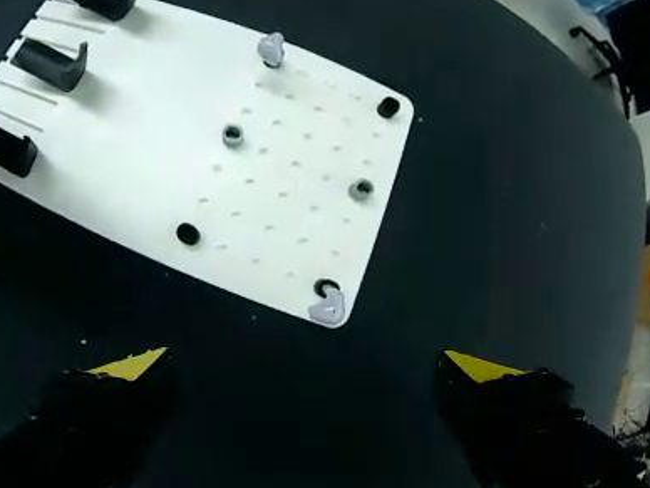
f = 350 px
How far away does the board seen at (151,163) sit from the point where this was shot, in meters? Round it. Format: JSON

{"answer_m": 0.18}

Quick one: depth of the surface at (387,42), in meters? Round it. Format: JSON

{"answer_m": 0.24}

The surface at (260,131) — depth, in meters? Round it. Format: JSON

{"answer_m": 0.20}

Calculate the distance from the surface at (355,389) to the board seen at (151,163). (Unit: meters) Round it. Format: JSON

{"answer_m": 0.18}

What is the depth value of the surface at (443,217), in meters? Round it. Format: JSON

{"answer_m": 0.23}

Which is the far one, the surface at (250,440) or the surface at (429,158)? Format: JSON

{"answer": "surface at (429,158)"}

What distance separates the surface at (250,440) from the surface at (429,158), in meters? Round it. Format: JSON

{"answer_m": 0.22}

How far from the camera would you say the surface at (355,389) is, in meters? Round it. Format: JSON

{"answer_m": 0.21}

